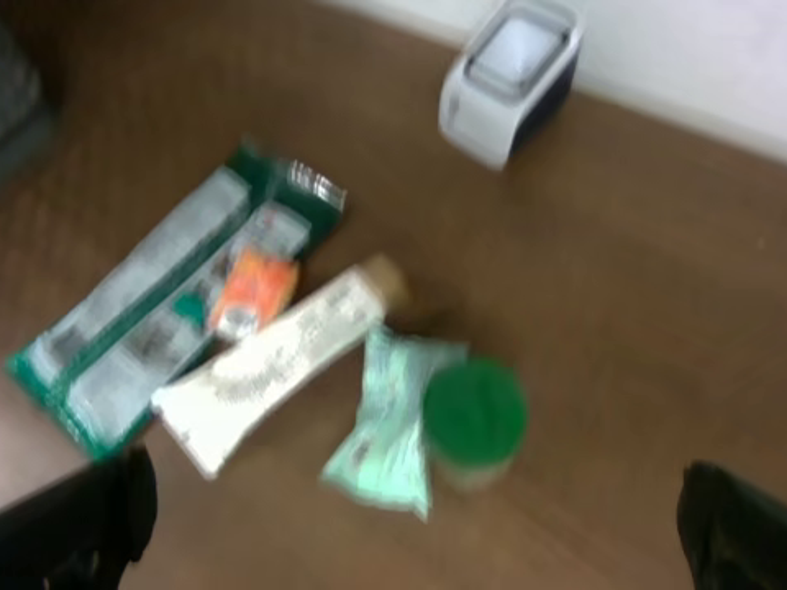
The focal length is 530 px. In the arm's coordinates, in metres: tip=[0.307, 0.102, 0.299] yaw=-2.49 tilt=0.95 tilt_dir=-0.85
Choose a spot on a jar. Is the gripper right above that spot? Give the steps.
Jar: at (473, 417)
Spot straight below the gripper: (445, 567)
Offset right in the image ≈ 0.021 m
Offset up in the image ≈ 0.080 m
Image right, in the arm's axes = (cos(yaw), sin(yaw)) = (cos(-2.49), sin(-2.49)) = (-0.795, -0.606)
Image up, in the arm's axes = (-sin(yaw), cos(yaw)) = (0.606, -0.795)
Move = offset right × image right + offset up × image up = 0.021 × (-0.795, -0.606) + 0.080 × (0.606, -0.795) = (0.032, -0.076) m
New position = tip + move = (0.307, 0.102) + (0.032, -0.076) = (0.339, 0.026) m
Distance to move = √(0.032² + (-0.076)²) = 0.082 m
Lined up (within 0.02 m)? 0.082 ≥ 0.02, so no
